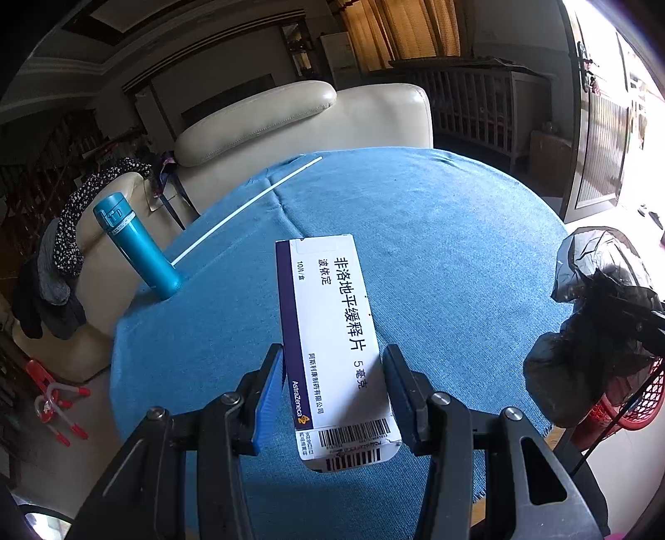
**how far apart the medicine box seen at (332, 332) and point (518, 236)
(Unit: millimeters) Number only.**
336

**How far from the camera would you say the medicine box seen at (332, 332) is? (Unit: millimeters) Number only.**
119

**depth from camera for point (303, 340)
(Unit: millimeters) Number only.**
116

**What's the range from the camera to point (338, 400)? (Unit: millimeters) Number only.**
104

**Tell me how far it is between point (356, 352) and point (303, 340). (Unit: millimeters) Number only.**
25

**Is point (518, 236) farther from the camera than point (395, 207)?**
No.

